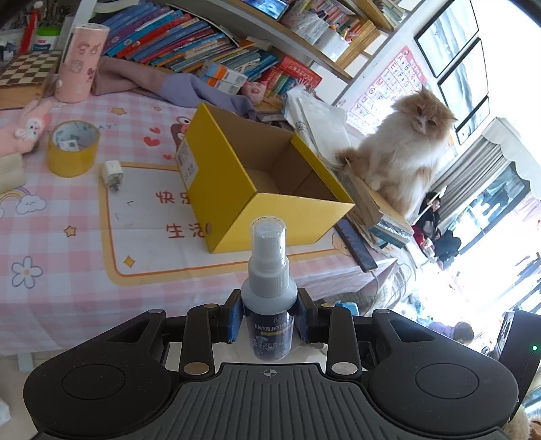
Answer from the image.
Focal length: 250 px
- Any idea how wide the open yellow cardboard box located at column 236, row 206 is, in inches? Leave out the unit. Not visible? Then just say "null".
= 11.5
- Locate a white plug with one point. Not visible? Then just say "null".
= column 112, row 174
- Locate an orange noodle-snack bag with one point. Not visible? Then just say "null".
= null
